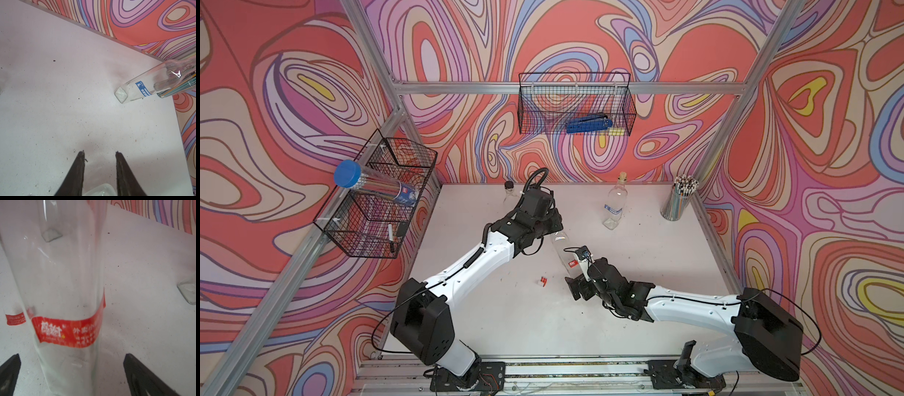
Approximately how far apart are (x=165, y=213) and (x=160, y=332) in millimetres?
407

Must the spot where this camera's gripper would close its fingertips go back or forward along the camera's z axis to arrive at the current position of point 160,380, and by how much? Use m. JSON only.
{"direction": "back", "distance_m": 0.018}

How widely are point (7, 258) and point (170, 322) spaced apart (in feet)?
1.298

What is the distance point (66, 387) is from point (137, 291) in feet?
0.741

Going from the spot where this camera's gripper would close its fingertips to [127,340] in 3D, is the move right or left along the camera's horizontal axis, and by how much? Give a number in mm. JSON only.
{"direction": "right", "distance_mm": 71}

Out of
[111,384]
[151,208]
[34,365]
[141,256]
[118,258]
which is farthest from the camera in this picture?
[151,208]

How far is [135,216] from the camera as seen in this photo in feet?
1.421

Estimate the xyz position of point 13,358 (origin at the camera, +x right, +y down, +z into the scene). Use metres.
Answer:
(-0.067, 0.045, 0.075)

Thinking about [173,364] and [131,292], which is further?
[131,292]

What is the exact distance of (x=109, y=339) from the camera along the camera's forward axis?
0.696 ft

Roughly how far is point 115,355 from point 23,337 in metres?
0.166

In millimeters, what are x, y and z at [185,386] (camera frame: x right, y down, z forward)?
(132, 130, 210)

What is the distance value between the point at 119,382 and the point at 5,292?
266 millimetres

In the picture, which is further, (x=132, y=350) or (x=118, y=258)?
(x=118, y=258)

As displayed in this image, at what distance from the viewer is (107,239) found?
34.6 cm

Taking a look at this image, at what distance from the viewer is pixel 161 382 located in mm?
73

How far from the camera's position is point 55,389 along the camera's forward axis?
0.514ft

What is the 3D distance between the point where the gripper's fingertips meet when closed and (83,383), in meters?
0.108

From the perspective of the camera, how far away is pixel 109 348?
0.672ft

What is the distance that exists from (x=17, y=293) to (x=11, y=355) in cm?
11.5

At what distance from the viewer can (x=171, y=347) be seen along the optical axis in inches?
9.25

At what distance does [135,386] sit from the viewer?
9.0 centimetres

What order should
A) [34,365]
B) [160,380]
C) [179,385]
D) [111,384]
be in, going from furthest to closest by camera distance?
[179,385]
[111,384]
[34,365]
[160,380]

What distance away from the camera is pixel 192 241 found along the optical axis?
0.408 metres

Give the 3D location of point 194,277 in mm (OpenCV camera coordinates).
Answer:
(230, -48, 334)

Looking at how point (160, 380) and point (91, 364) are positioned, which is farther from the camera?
point (91, 364)

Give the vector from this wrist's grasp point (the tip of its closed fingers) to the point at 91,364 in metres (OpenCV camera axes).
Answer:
(0.009, 0.053, 0.092)
